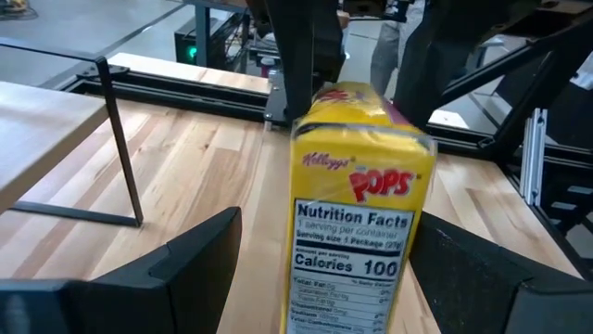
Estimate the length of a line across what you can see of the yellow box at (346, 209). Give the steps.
Actual span ≈ 3.8 cm
Opposite edges: (290, 206), (419, 214)
Apparent span = √((419 − 290)² + (214 − 206)²) = 129 px
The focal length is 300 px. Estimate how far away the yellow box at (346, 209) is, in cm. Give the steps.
Distance from the camera = focal length × actual span / apparent span = 300 × 3.8 / 129 = 8.8 cm
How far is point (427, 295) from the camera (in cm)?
9.0
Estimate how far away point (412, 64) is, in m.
0.12
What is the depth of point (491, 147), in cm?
52.9
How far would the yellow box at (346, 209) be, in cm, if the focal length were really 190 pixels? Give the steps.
Distance from the camera = focal length × actual span / apparent span = 190 × 3.8 / 129 = 5.6 cm
